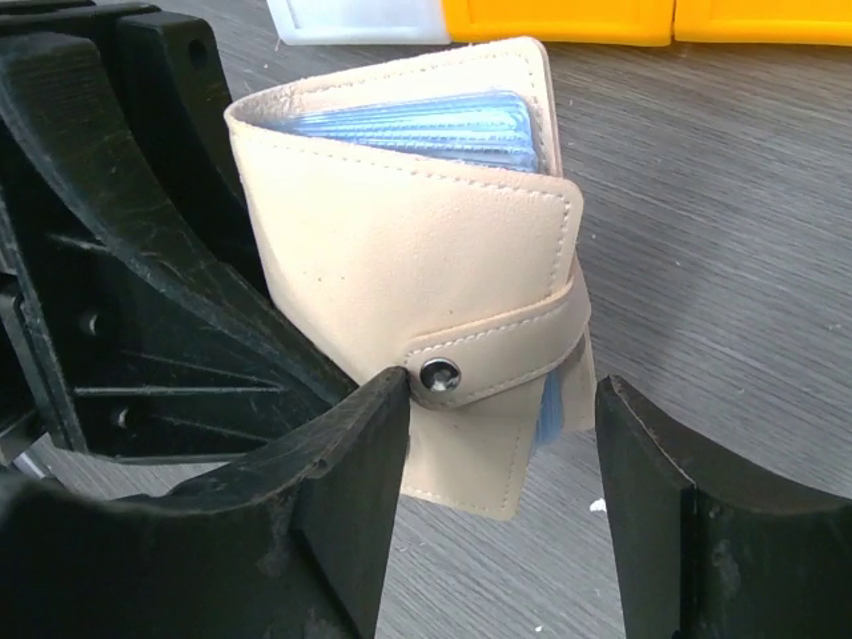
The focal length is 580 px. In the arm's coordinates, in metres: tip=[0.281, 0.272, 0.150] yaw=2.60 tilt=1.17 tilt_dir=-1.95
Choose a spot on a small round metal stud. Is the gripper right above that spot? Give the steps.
Small round metal stud: pixel (441, 376)
Going straight down, the gripper lands at: (501, 386)
Gap right in the image: about -0.012 m
Gap up in the image: about 0.002 m
Image right, in the arm's axes = (cos(yaw), sin(yaw)) = (cos(2.60), sin(2.60)) = (-0.857, 0.516)
Image up, in the arm's axes = (-sin(yaw), cos(yaw)) = (-0.516, -0.857)
Move = gap right * image right + gap up * image up = -0.012 * (-0.857, 0.516) + 0.002 * (-0.516, -0.857) = (0.009, -0.008) m
New position = tip + move = (0.281, 0.272) + (0.009, -0.008) = (0.290, 0.264) m
Length of the move = sqrt(0.009^2 + (-0.008)^2) = 0.012 m
Lined up (within 0.02 m)? 0.012 < 0.02, so yes
